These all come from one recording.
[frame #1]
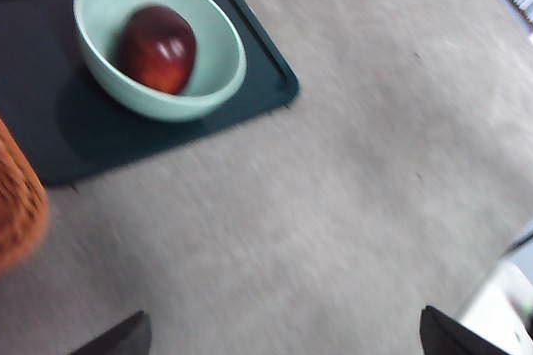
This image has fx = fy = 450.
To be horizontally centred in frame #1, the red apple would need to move right.
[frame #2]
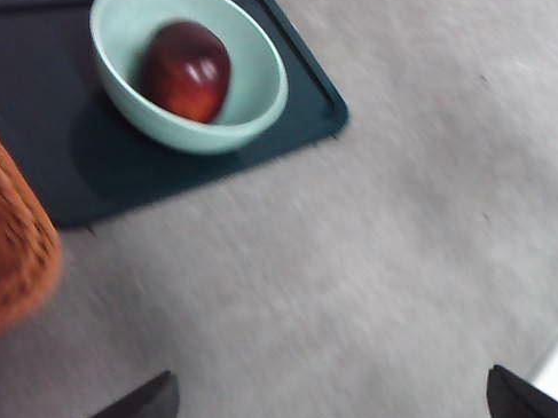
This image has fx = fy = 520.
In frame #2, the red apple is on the left.
